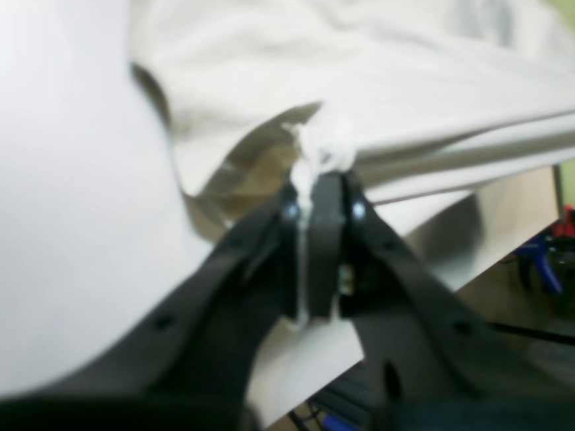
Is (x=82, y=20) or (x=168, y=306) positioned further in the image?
(x=82, y=20)

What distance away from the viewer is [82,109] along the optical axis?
205mm

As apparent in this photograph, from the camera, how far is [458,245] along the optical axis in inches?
14.99

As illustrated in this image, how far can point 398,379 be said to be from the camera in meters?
0.072

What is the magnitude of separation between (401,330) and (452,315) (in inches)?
0.47

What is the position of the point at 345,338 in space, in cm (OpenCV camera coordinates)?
(4.9, 10.3, 29.8)

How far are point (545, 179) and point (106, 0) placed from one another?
56.3cm

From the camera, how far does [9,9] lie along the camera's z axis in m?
0.188

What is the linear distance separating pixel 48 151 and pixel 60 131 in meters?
0.012

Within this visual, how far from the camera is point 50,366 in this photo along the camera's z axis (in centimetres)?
19.5

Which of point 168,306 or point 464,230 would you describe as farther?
point 464,230

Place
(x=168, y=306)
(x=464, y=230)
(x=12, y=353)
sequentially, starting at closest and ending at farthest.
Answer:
(x=168, y=306) < (x=12, y=353) < (x=464, y=230)

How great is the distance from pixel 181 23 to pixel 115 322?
176 millimetres

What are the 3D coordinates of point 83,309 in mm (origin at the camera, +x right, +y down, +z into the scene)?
(-110, 51, 203)

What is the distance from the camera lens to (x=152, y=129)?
22.2cm

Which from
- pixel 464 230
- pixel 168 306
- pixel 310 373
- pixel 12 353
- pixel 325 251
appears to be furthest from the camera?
pixel 464 230

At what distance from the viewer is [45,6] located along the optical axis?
196 millimetres

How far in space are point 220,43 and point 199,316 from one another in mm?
198

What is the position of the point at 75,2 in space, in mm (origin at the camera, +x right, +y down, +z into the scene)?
(-116, -118, 203)

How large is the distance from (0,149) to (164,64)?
0.092 metres

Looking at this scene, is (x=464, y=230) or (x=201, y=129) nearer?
(x=201, y=129)

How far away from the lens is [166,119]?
0.733ft

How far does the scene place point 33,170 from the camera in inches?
7.60
